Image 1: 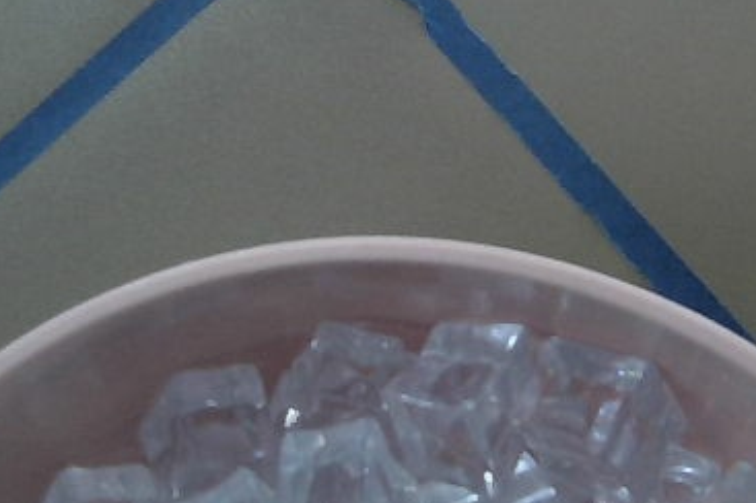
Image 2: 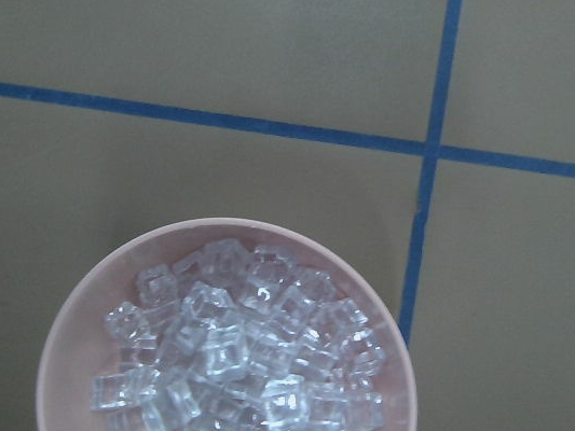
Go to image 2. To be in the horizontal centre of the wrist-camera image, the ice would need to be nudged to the right.
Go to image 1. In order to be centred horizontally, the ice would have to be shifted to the right.
